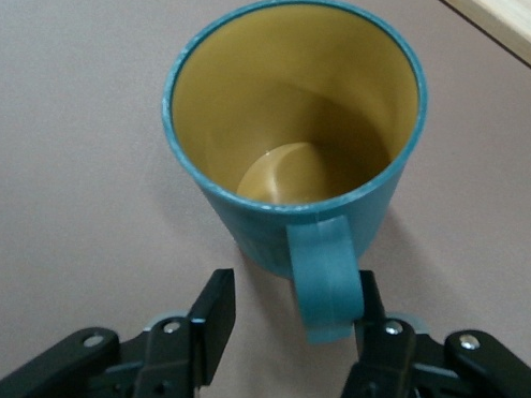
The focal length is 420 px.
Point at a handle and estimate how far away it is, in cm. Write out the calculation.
Pixel: (321, 247)
Edge pixels: (295, 285), (359, 274)
Span in the image = √((359 − 295)² + (285 − 274)²) = 65 px
Physical span ≈ 1.8 cm
Depth = focal length × physical span ÷ span in the image = 420 × 1.8 ÷ 65 = 11.6 cm
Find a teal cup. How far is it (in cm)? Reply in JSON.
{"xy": [295, 100], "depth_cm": 19.5}
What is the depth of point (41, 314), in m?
0.19
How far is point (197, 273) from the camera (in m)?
0.20
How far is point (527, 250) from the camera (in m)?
0.20
